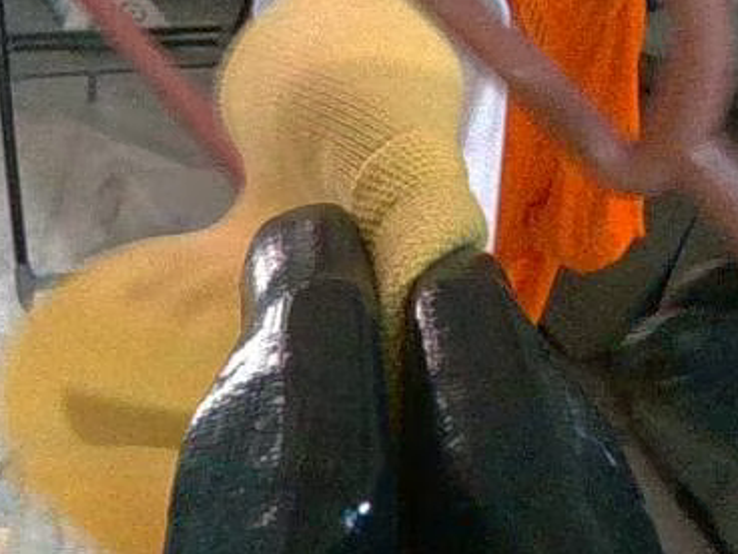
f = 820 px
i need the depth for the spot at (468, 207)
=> 8.7 cm
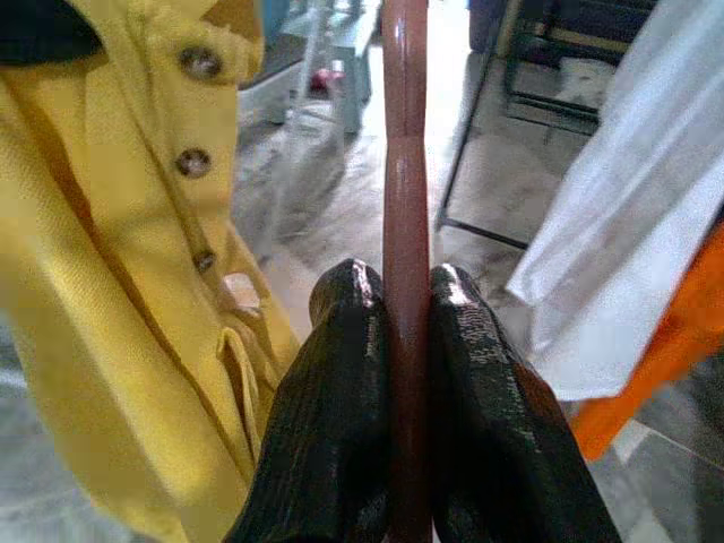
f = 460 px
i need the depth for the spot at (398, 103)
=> 8.9 cm
